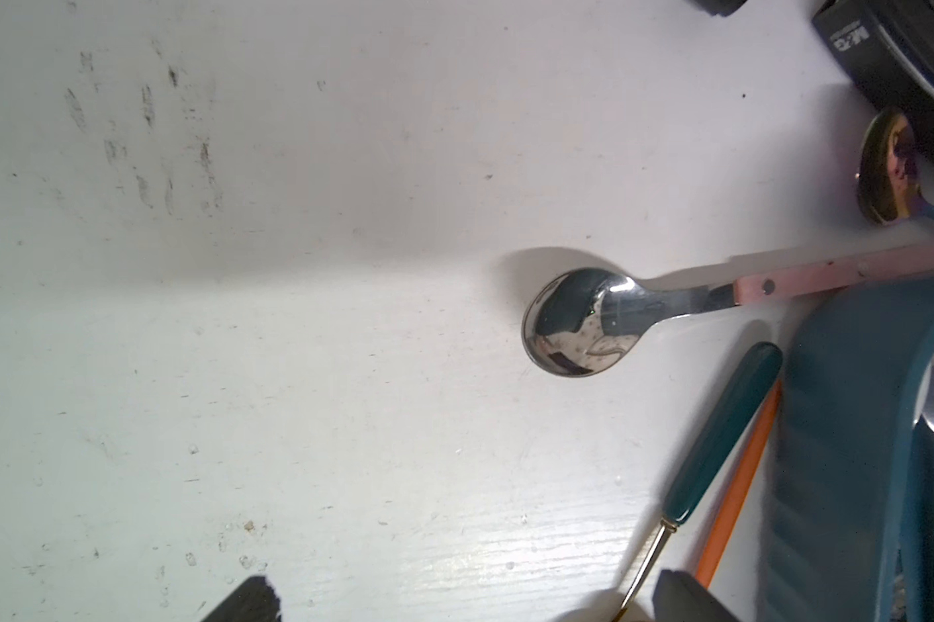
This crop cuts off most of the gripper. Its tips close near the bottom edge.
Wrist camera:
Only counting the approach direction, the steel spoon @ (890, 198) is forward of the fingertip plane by 13.1 cm.
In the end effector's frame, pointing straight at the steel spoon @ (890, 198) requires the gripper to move up.
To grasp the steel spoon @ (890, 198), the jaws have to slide right.
